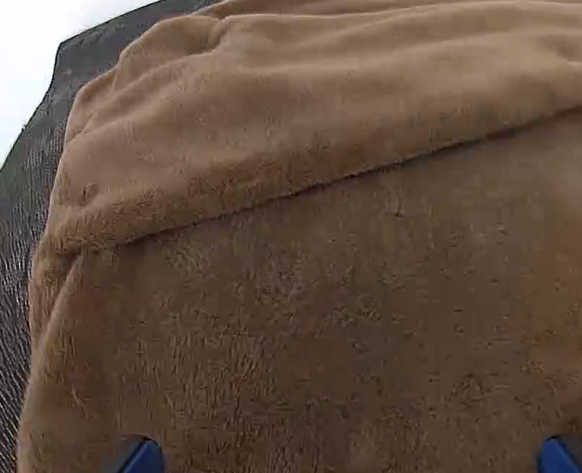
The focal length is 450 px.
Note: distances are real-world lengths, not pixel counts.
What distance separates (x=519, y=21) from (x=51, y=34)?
1.886 feet

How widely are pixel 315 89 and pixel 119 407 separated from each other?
0.136 meters

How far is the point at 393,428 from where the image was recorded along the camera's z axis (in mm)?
104

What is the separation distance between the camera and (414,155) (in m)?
0.167

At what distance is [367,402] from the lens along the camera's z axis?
0.362 feet

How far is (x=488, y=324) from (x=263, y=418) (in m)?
0.070

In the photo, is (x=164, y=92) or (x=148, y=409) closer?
(x=148, y=409)

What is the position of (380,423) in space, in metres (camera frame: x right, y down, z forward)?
(0.022, 0.048, 0.106)

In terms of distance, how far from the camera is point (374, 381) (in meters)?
0.114

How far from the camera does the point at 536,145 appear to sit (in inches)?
6.67

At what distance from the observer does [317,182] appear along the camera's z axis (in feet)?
0.542

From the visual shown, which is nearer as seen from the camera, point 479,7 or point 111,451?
point 111,451

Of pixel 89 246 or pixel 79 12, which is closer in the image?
pixel 89 246

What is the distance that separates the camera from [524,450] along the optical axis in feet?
0.297

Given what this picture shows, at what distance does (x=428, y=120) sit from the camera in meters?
0.161

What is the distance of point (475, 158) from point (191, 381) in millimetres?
136

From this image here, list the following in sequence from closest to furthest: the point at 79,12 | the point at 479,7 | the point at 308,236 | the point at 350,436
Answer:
the point at 350,436 → the point at 308,236 → the point at 479,7 → the point at 79,12

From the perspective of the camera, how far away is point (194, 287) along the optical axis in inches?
5.79

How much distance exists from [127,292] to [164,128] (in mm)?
70

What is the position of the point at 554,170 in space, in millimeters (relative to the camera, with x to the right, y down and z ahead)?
(105, -30, 157)

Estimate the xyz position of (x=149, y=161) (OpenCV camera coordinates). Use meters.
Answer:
(-0.057, -0.031, 0.171)

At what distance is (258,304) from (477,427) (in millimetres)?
75

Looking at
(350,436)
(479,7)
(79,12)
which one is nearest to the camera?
(350,436)
